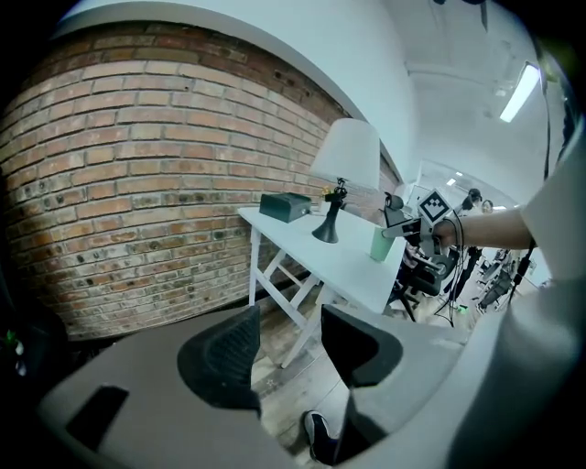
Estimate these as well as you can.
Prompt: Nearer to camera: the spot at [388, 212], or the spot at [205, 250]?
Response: the spot at [205, 250]

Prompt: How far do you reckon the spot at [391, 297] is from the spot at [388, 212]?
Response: 0.889 m

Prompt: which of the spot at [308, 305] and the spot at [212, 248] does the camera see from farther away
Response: the spot at [308, 305]

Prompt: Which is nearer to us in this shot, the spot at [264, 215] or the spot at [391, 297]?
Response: the spot at [264, 215]

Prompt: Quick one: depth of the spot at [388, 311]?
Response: 1.167 m

